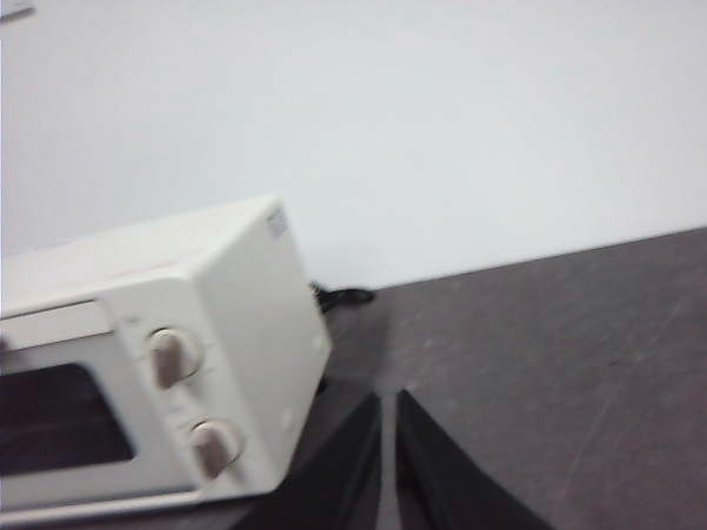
Q1. how far from the cream-white Toshiba toaster oven are the gripper tips right now
Tell me briefly.
A1. About 25.2 cm.

